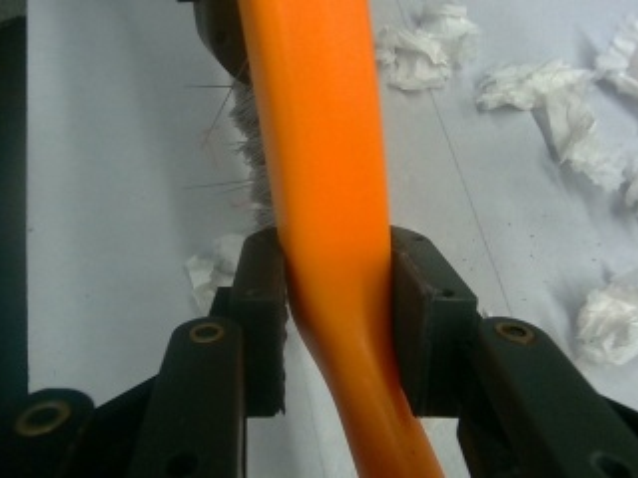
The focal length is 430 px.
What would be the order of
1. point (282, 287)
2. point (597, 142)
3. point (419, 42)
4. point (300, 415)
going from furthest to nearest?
point (419, 42) → point (597, 142) → point (300, 415) → point (282, 287)

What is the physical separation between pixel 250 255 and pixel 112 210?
127 mm

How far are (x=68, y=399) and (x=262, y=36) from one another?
0.222 feet

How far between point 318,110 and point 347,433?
0.220 feet

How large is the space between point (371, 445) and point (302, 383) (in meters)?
0.087

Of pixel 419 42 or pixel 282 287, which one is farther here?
pixel 419 42

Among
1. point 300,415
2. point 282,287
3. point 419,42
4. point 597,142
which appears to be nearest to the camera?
point 282,287

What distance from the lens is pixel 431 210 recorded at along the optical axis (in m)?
0.202

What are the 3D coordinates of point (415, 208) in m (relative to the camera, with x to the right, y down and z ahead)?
(0.044, -0.014, 0.202)

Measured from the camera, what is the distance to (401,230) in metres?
0.108

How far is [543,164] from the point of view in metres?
0.214

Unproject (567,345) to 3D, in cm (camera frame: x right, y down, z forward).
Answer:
(10.3, 4.4, 18.6)

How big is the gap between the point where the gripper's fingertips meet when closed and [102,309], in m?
0.114

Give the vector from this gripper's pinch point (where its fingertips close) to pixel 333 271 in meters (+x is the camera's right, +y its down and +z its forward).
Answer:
(0.001, 0.000, -0.024)

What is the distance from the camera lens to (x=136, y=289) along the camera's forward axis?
0.589ft

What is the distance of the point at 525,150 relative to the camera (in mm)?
216

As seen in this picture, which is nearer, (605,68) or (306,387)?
(306,387)

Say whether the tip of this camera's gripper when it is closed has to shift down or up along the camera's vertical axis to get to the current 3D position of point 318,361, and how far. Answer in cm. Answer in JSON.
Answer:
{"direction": "down", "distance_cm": 2.0}

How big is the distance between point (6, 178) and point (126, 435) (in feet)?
0.643

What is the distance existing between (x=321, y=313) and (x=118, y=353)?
0.119m

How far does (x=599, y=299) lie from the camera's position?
182 mm

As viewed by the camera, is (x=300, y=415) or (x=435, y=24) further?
(x=435, y=24)

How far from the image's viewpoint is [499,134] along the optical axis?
21.8cm

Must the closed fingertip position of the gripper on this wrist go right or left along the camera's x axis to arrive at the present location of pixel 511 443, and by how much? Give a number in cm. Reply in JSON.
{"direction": "right", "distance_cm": 2.2}

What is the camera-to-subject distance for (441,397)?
0.260ft

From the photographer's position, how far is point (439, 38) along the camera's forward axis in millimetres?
234

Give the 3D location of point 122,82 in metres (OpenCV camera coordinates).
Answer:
(-0.099, -0.079, 0.211)
